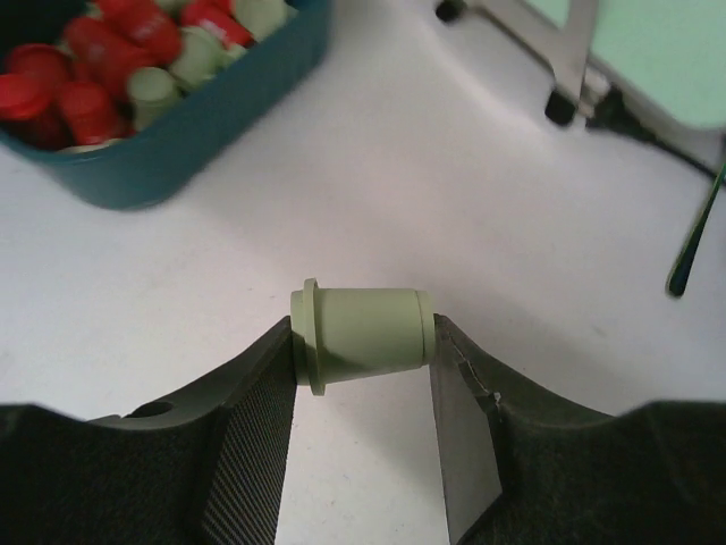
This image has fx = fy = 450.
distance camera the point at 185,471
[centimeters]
5.6 centimeters.
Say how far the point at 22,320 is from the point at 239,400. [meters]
0.231 meters.
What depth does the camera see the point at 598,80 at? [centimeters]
29.6 centimeters.
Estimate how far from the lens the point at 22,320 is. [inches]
9.5 inches.
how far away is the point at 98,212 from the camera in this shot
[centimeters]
27.4 centimeters.
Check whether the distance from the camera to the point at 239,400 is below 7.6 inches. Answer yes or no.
Yes.
